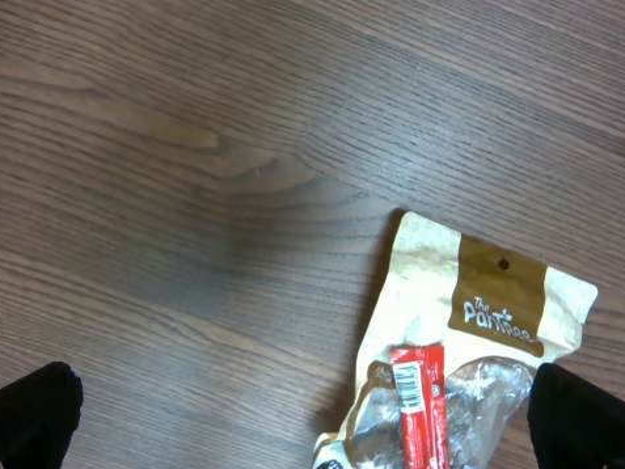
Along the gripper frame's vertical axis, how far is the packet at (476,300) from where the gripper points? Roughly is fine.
8 cm down.

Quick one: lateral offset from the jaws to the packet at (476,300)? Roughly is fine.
11 cm right.

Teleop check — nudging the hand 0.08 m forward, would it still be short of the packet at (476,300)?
Yes.

